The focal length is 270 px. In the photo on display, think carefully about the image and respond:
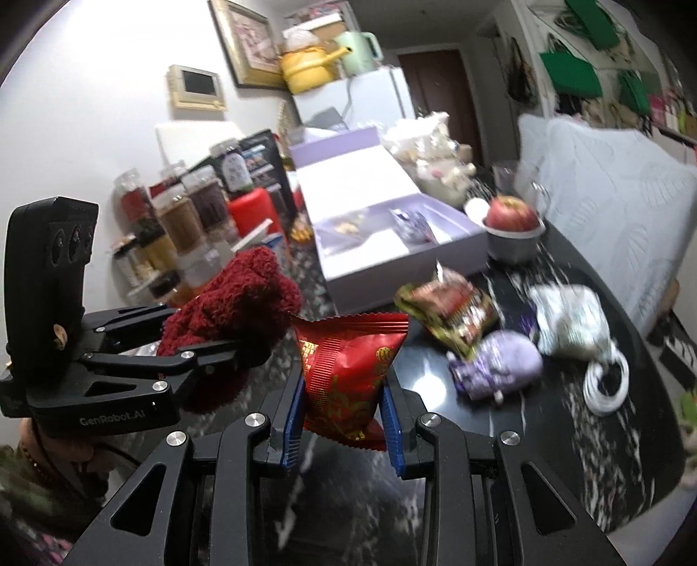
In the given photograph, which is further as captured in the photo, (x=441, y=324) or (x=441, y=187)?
(x=441, y=187)

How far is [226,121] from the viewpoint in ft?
2.225

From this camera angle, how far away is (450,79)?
2590 mm

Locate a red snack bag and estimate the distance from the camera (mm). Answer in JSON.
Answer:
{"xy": [349, 375], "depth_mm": 98}

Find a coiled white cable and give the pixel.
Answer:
[608, 383]

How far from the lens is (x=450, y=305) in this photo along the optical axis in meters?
0.251

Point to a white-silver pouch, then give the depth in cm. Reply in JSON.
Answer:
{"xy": [571, 318], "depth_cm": 17.4}

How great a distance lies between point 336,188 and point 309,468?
502mm

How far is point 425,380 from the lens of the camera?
230 mm

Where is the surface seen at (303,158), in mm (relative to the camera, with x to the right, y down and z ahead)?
(-95, -340, 590)

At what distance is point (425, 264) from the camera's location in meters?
0.319

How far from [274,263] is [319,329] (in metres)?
0.057

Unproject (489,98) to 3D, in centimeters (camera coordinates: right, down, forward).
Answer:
(186.4, -252.6, 232.7)

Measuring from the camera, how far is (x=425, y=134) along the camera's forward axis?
42.4cm

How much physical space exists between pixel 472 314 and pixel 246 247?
0.337m

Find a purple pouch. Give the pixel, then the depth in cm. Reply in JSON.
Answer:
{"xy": [501, 366], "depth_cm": 18.0}

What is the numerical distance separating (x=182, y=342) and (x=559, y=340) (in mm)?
274

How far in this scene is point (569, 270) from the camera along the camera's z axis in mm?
273

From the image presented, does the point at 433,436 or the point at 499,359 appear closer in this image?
the point at 433,436

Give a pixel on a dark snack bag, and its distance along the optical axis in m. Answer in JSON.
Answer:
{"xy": [453, 309], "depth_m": 0.250}

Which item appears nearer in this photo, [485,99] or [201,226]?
[201,226]

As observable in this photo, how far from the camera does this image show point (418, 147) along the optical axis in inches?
18.85
